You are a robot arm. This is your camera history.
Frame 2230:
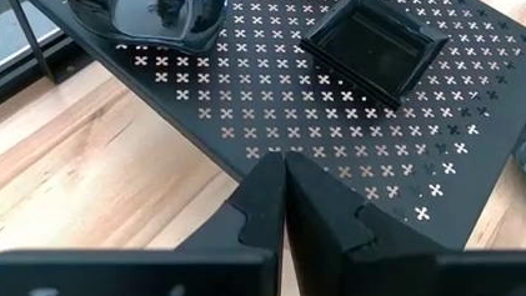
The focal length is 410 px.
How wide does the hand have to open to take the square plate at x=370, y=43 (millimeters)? 62 mm
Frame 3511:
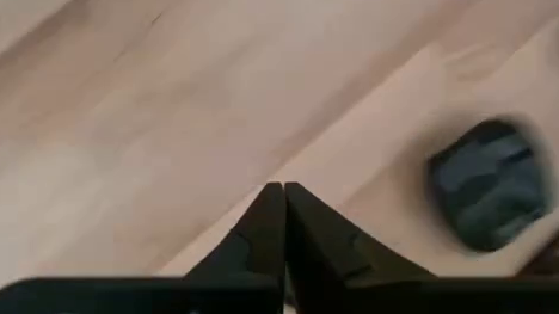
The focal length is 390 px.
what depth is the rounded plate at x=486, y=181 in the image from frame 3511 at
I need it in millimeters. 238 mm
